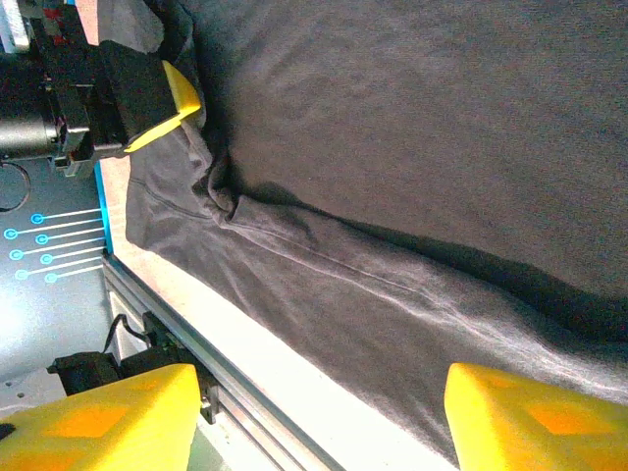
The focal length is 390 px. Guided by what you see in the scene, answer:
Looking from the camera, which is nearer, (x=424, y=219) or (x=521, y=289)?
(x=521, y=289)

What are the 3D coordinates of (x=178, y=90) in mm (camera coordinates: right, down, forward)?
(-95, -103, 265)

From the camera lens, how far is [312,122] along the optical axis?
23.9cm

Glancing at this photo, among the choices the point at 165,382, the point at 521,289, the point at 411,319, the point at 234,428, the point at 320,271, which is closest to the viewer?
the point at 165,382

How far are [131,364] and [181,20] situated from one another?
384 mm

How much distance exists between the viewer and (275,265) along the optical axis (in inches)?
12.01

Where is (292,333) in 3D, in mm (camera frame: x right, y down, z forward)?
(-18, 75, 307)

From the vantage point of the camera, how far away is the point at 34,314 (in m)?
0.666

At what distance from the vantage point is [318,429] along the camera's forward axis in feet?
1.025

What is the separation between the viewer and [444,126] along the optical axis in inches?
7.03

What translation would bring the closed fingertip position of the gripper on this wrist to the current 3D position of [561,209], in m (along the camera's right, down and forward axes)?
(0.096, -0.047, 0.058)

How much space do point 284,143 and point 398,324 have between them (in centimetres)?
14.0

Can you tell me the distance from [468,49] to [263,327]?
10.36 inches

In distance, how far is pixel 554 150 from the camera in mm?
149

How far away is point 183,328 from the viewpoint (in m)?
0.487

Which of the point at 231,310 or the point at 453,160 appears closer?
the point at 453,160

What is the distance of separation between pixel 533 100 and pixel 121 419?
170 mm

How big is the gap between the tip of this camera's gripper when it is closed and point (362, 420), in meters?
0.202

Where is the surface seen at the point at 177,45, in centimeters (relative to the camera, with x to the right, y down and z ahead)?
(-11.6, -16.3, 32.0)

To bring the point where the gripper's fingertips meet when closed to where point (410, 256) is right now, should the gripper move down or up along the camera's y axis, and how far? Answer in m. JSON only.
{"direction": "up", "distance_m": 0.025}

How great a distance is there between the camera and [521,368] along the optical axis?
6.98 inches

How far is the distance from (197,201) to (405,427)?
0.265 meters

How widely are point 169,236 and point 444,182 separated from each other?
351mm

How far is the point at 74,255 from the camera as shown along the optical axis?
68.3cm

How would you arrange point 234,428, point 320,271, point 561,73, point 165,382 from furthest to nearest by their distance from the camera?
point 234,428 > point 320,271 > point 561,73 > point 165,382

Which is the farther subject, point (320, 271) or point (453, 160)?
point (320, 271)

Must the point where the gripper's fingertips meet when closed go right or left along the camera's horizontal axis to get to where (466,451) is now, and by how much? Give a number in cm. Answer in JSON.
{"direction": "right", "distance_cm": 3.1}
